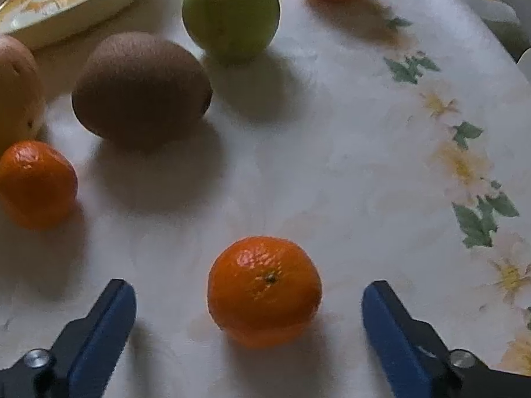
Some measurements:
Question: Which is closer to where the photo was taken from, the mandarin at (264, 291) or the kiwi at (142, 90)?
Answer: Looks like the mandarin.

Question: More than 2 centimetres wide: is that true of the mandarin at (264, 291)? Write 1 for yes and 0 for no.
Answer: 1

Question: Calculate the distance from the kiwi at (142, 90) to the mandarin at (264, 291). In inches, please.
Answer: roughly 3.6 inches

